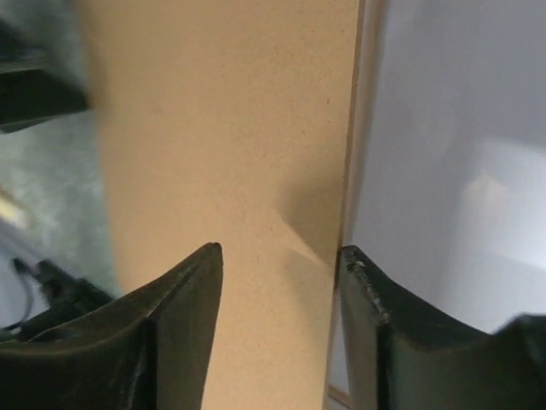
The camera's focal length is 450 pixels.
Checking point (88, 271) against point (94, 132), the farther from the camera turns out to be point (88, 271).
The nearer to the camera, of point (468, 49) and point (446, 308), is point (468, 49).
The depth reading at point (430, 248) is 224mm.
